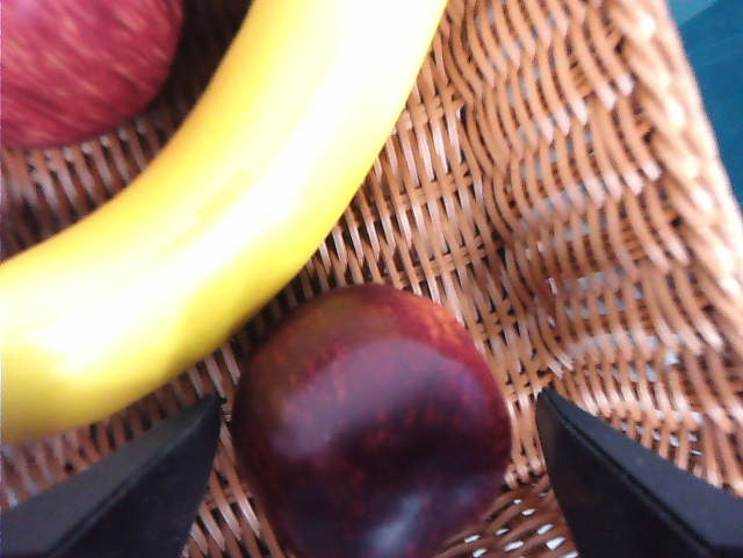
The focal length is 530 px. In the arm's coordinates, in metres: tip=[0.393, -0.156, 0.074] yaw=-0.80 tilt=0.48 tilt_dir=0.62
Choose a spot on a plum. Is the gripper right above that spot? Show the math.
Plum: pixel (372, 420)
Going straight down, the gripper lands at: (384, 406)
Error right in the picture ≈ -0.005 m
Error up in the picture ≈ 0.001 m
Picture right, in the arm's axes = (cos(yaw), sin(yaw)) = (cos(-0.80), sin(-0.80)) = (0.697, -0.717)
Picture up, in the arm's axes = (-sin(yaw), cos(yaw)) = (0.717, 0.697)
Move = error right × picture right + error up × picture up = -0.005 × (0.697, -0.717) + 0.001 × (0.717, 0.697) = (-0.003, 0.004) m
New position = tip + move = (0.393, -0.156) + (-0.003, 0.004) = (0.390, -0.152) m
Length of the move = √((-0.003)² + 0.004²) = 0.005 m
Lined up (within 0.02 m)? 0.005 < 0.02, so yes
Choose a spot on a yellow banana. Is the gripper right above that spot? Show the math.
Yellow banana: pixel (233, 209)
Going straight down, the gripper lands at: (384, 406)
Error right in the picture ≈ -0.034 m
Error up in the picture ≈ 0.043 m
Picture right, in the arm's axes = (cos(yaw), sin(yaw)) = (cos(-0.80), sin(-0.80)) = (0.697, -0.717)
Picture up, in the arm's axes = (-sin(yaw), cos(yaw)) = (0.717, 0.697)
Move = error right × picture right + error up × picture up = -0.034 × (0.697, -0.717) + 0.043 × (0.717, 0.697) = (0.007, 0.054) m
New position = tip + move = (0.393, -0.156) + (0.007, 0.054) = (0.400, -0.102) m
Length of the move = √(0.007² + 0.054²) = 0.054 m
Lined up (within 0.02 m)? 0.054 ≥ 0.02, so no
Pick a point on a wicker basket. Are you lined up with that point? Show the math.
Wicker basket: pixel (557, 233)
Going straight down, the gripper lands at: (384, 406)
Error right in the picture ≈ 0.049 m
Error up in the picture ≈ 0.045 m
Picture right, in the arm's axes = (cos(yaw), sin(yaw)) = (cos(-0.80), sin(-0.80)) = (0.697, -0.717)
Picture up, in the arm's axes = (-sin(yaw), cos(yaw)) = (0.717, 0.697)
Move = error right × picture right + error up × picture up = 0.049 × (0.697, -0.717) + 0.045 × (0.717, 0.697) = (0.066, -0.004) m
New position = tip + move = (0.393, -0.156) + (0.066, -0.004) = (0.459, -0.160) m
Length of the move = √(0.066² + (-0.004)²) = 0.066 m
Lined up (within 0.02 m)? 0.066 ≥ 0.02, so no
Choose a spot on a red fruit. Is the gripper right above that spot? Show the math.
Red fruit: pixel (81, 59)
Going straight down, the gripper lands at: (384, 406)
Error right in the picture ≈ -0.063 m
Error up in the picture ≈ 0.071 m
Picture right, in the arm's axes = (cos(yaw), sin(yaw)) = (cos(-0.80), sin(-0.80)) = (0.697, -0.717)
Picture up, in the arm's axes = (-sin(yaw), cos(yaw)) = (0.717, 0.697)
Move = error right × picture right + error up × picture up = -0.063 × (0.697, -0.717) + 0.071 × (0.717, 0.697) = (0.007, 0.095) m
New position = tip + move = (0.393, -0.156) + (0.007, 0.095) = (0.400, -0.061) m
Length of the move = √(0.007² + 0.095²) = 0.095 m
Lined up (within 0.02 m)? 0.095 ≥ 0.02, so no
